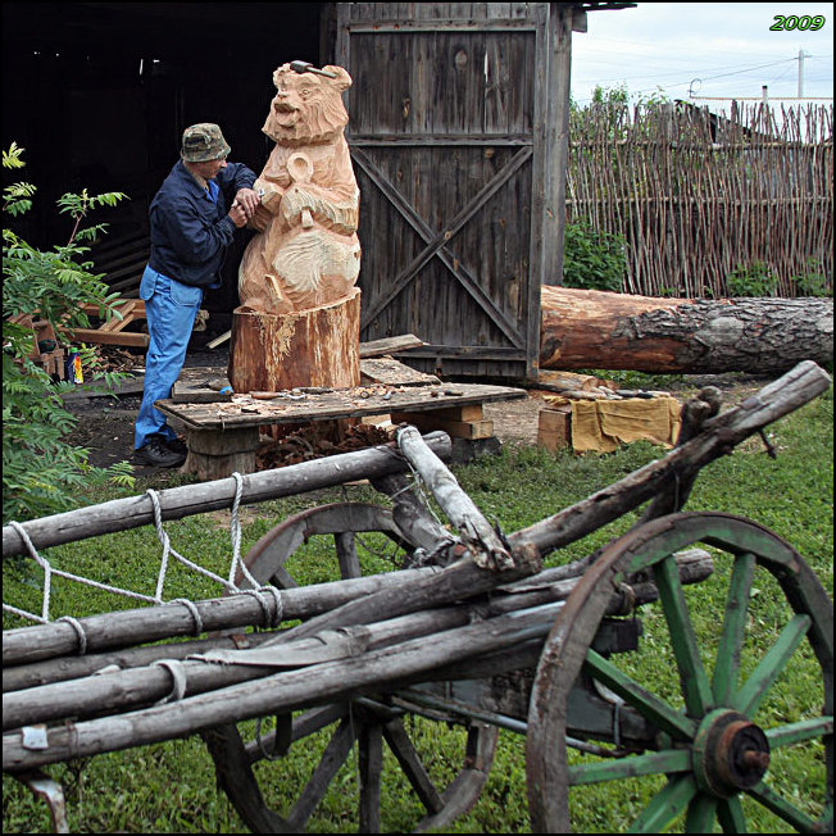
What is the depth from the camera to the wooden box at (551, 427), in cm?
730.5
